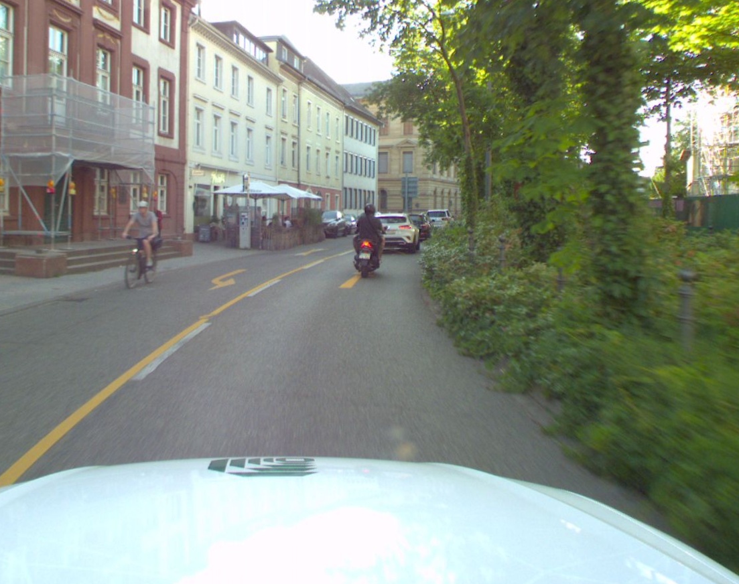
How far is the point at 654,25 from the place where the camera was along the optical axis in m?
5.05

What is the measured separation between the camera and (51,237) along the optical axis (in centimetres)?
1823

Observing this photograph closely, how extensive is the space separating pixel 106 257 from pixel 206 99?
15.0m

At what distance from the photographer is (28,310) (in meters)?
9.90

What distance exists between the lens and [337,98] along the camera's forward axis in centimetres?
5649

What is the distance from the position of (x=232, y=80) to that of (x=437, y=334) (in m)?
28.9

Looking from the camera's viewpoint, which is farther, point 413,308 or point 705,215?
point 705,215

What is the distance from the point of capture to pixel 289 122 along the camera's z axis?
1764 inches

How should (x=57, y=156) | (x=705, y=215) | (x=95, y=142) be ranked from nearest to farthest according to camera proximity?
(x=57, y=156) < (x=95, y=142) < (x=705, y=215)

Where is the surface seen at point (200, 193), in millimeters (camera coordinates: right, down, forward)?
(-9209, -5153, 33690)

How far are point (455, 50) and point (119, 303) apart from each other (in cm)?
714

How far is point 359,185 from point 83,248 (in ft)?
165

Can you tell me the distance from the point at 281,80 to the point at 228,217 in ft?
57.6

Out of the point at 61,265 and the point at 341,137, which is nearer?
the point at 61,265

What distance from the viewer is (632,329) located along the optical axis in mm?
5836

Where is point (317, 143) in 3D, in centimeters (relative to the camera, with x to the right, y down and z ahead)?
(-443, -1176, 5158)

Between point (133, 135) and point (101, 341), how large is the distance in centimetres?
1299

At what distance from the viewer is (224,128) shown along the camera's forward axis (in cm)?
3247

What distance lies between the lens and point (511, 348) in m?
6.59

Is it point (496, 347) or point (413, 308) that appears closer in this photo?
point (496, 347)

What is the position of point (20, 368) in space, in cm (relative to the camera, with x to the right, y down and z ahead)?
(-351, 78, 615)

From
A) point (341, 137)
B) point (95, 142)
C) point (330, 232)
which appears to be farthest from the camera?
point (341, 137)

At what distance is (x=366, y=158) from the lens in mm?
68560
